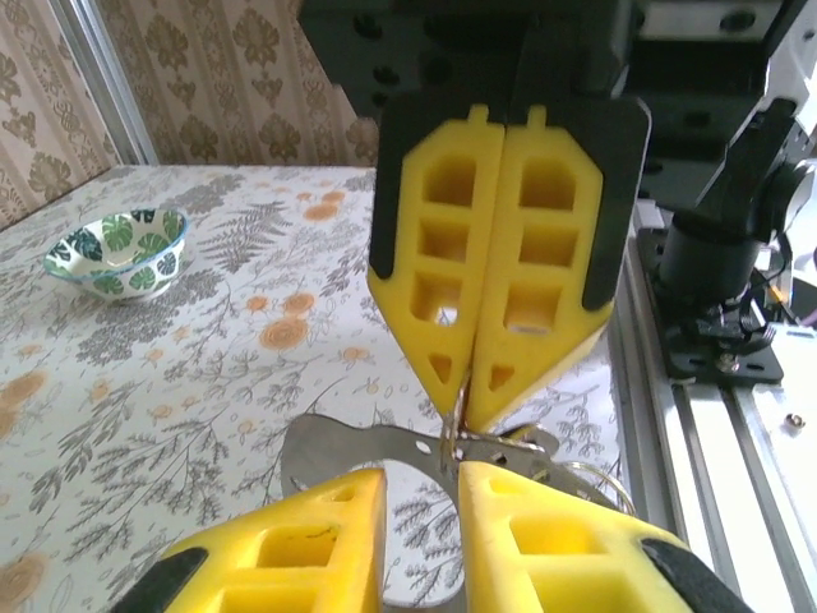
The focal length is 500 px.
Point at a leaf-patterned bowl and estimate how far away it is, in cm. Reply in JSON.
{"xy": [129, 239], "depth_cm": 49.7}
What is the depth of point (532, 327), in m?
0.11
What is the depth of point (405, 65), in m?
0.12
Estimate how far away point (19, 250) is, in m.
0.57
